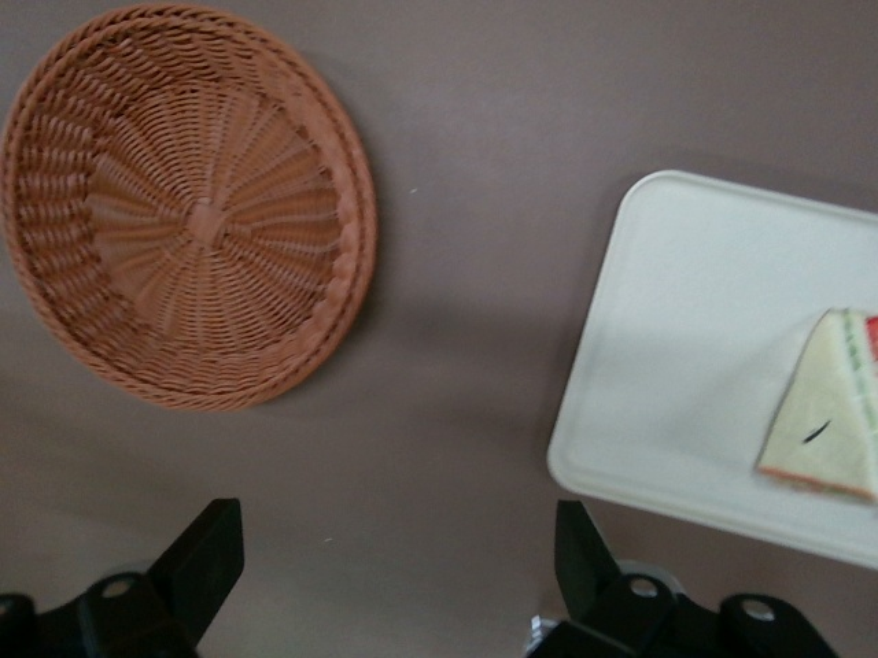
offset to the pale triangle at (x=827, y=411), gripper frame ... 31 centimeters to the right; 5 centimeters down; 24 centimeters forward
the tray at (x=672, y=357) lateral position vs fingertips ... 20 centimeters to the right
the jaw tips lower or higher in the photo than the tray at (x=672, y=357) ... lower
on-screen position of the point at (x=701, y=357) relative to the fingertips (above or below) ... above
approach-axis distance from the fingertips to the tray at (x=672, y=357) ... 26 centimeters
